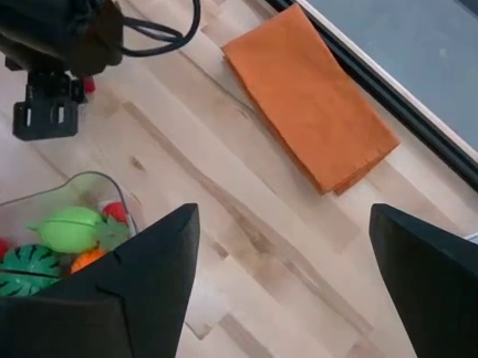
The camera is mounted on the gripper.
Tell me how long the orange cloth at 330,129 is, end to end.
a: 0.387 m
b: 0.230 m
b

